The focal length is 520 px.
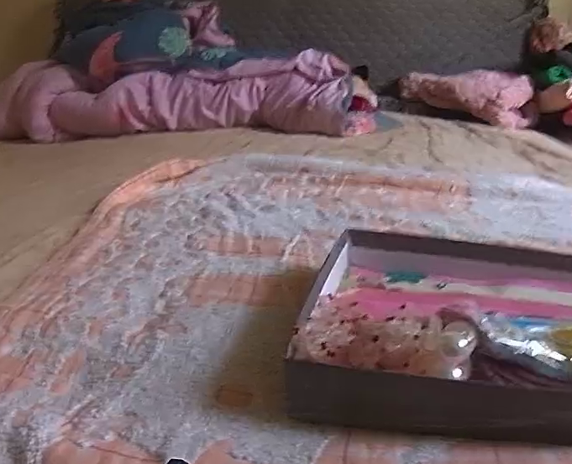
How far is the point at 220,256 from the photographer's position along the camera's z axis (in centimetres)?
50.1

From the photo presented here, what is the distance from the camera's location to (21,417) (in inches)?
10.32

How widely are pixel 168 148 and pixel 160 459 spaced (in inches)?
39.53

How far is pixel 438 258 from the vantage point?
1.479ft

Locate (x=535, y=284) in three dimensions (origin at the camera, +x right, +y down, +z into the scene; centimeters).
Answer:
(22.3, 4.4, 42.7)

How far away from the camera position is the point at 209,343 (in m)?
0.346

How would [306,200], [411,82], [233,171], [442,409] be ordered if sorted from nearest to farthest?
[442,409], [306,200], [233,171], [411,82]

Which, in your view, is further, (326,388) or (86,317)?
(86,317)

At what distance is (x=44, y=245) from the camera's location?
56.3 cm

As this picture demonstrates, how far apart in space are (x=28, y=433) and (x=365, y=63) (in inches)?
78.41

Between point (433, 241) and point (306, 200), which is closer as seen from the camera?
point (433, 241)

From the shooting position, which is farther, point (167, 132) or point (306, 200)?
point (167, 132)

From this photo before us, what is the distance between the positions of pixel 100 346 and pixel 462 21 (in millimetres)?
2044

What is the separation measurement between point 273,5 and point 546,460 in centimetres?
211.3

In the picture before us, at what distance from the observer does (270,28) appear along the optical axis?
2.041 m

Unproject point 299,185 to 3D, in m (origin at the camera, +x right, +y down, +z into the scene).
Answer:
(0.018, -0.066, 0.745)

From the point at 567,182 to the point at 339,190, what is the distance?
0.511 meters

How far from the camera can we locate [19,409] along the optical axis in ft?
0.911

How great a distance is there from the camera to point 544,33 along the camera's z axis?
6.027ft

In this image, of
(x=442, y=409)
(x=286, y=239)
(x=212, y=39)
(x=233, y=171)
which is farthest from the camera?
(x=212, y=39)

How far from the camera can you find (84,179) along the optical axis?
2.905 ft

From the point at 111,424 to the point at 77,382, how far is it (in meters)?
0.063

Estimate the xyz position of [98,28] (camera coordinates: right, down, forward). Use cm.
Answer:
(-58.8, -62.1, 141.6)
